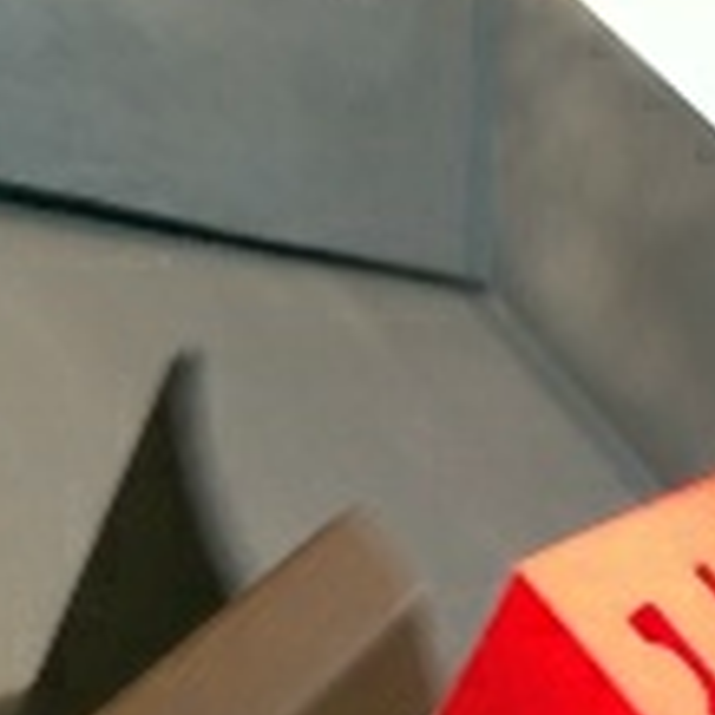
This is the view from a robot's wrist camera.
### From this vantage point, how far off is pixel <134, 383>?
Approx. 35.0cm

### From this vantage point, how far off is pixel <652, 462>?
Approx. 58.0cm

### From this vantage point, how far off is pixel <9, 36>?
Approx. 38.4cm

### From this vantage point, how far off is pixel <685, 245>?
Approx. 58.7cm

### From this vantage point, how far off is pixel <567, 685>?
Approx. 28.3cm

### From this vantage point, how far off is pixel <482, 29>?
Approx. 66.5cm

